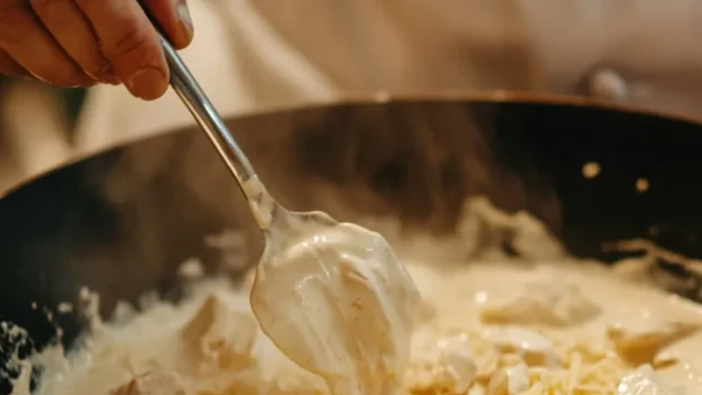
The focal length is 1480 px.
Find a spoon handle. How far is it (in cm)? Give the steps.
Pixel: (208, 114)
Edge pixels: (147, 11), (251, 196)
Size in pixels = sqrt((251 - 147)^2 + (196 - 11)^2) = 212 px
Real size: about 5.9 cm
Distance from the camera = focal length * real size / size in pixels = 1480 * 5.9 / 212 = 41.2 cm
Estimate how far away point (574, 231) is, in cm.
52.2
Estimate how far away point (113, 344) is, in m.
0.486
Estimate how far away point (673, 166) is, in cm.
49.5
